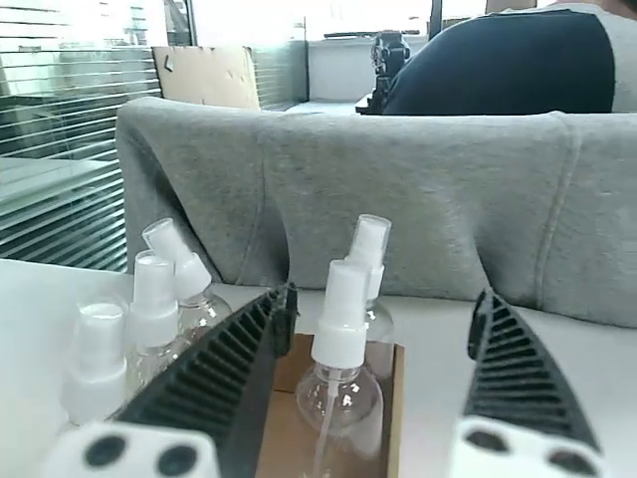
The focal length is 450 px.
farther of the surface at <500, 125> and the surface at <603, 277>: the surface at <603, 277>
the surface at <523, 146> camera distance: 26cm
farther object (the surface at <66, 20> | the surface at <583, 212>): the surface at <66, 20>
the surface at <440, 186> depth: 29cm
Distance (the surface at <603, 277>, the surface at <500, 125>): 14cm
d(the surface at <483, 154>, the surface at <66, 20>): 104cm
